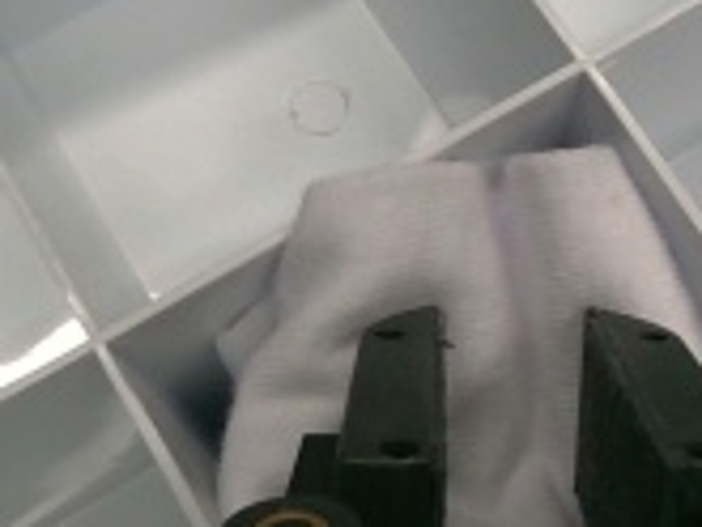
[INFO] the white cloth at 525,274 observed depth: 9.0cm
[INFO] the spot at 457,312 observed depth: 8.8cm
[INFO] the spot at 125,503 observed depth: 14.4cm
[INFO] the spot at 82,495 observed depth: 13.7cm
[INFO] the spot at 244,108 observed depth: 16.7cm
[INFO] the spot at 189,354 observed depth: 10.9cm
